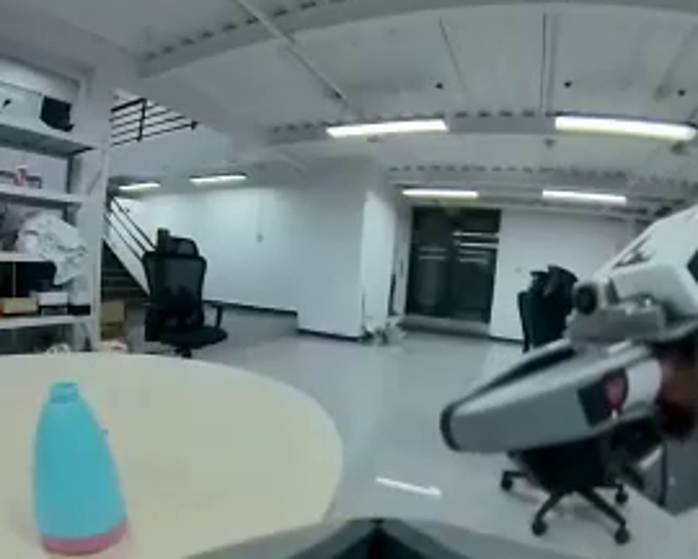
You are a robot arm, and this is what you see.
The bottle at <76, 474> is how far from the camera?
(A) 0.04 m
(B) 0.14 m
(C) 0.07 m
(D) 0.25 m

D

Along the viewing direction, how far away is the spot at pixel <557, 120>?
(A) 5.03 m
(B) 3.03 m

B

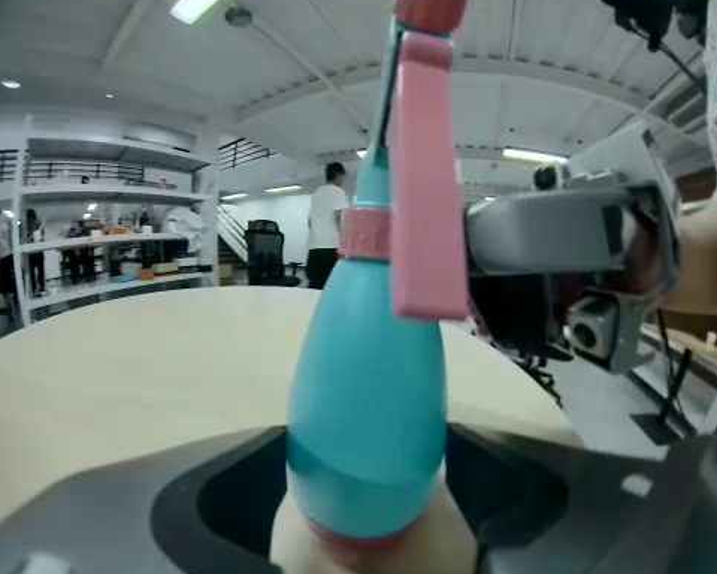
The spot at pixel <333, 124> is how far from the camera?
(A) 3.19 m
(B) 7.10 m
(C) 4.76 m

A

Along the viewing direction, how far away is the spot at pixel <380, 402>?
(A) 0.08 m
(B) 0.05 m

A

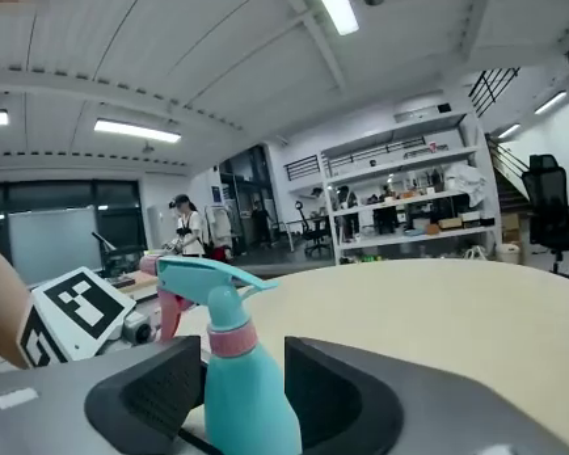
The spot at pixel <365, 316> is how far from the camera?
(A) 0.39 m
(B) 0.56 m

A

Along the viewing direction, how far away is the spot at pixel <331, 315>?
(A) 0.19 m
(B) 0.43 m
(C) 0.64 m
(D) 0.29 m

B

